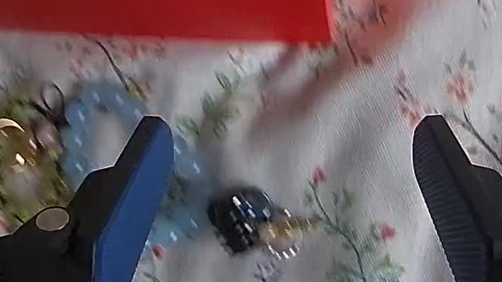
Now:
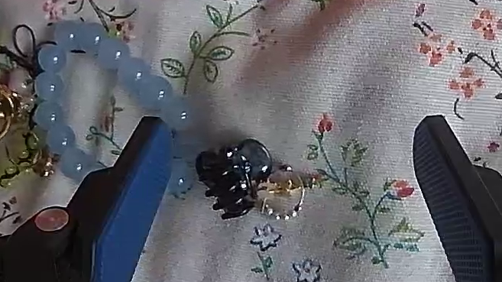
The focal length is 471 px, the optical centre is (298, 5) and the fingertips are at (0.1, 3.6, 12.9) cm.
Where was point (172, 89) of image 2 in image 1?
[186, 144]
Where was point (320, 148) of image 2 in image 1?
[314, 196]
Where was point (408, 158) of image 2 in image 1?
[390, 202]
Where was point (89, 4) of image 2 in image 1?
[111, 68]
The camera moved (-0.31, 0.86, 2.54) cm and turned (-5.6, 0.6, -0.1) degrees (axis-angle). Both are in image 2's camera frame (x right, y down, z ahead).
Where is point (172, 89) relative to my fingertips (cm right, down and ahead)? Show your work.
In image 1: (186, 144)
Lens distortion: too large to triangulate
Estimated depth ≈ 16.1 cm
Right of the camera ≈ -4.4 cm
Down from the camera ≈ 3.0 cm
Offset = (right, down, depth) - fingertips = (-4.4, 3.0, 16.1) - (0.1, 3.6, 12.9) = (-4.5, -0.6, 3.2) cm
Between the fingers? no
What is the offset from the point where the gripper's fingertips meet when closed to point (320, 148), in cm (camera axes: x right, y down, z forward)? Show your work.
In image 1: (314, 196)
Lens distortion: significant, but it mostly cancels in the depth
Without the rotation = (314, 196) rotated by (5.6, -0.6, 0.1) degrees = (308, 144)
Parallax in x = 308 - 320 = -12 px
Pixels from centre = 308 - 298 = 10 px
Depth = (focal length * move right - pixels from centre * move ahead) / parallax = (471 * (-0.31) - 10 * 2.54) / (-12) = (-146.01 - 25.4) / (-12) = -171.41 / (-12) = 14.3 cm
Right of the camera ≈ 0.7 cm
Down from the camera ≈ 4.5 cm
Offset = (right, down, depth) - fingertips = (0.7, 4.5, 14.3) - (0.1, 3.6, 12.9) = (0.6, 0.9, 1.4) cm
Between the fingers? maybe
